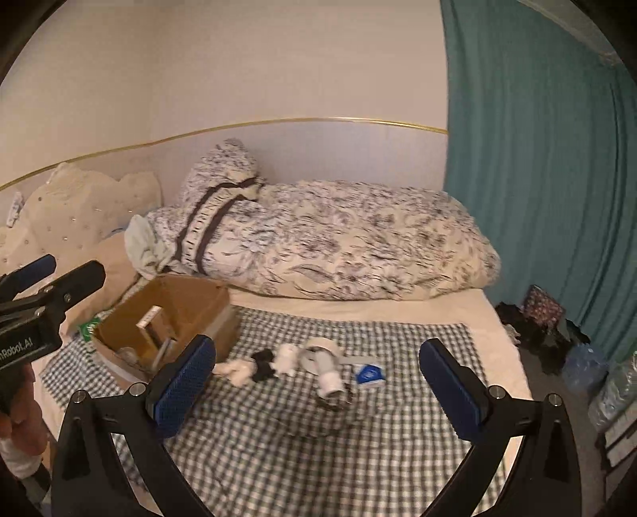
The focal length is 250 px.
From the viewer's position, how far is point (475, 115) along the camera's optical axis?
95.1 cm

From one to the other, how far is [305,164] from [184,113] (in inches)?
39.61

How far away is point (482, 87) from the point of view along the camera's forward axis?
2.805 ft

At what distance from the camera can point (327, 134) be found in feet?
3.923

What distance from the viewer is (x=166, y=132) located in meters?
1.376

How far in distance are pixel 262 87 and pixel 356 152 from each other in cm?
69.9

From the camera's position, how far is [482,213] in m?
1.202

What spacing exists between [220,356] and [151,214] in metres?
0.698

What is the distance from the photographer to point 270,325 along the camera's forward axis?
1.975ft

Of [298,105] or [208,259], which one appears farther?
[298,105]

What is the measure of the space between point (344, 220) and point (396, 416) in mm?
633

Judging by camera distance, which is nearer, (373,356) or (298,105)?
(373,356)

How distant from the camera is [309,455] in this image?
1.019 feet

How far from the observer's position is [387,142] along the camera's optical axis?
1.144 meters

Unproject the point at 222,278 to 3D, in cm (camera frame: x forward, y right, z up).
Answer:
(71.6, -29.2, -3.6)

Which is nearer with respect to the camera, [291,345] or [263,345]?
[291,345]

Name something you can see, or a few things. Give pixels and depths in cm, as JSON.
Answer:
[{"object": "tape roll", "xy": [323, 346], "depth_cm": 45.1}, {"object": "open cardboard box", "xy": [210, 313], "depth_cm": 43.3}, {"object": "black sock", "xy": [265, 364], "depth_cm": 45.8}, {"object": "white cylinder", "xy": [329, 378], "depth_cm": 42.0}, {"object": "blue-and-white packet", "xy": [370, 376], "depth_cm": 44.2}]

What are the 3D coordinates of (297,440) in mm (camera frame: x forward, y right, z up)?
(335, -34, -287)
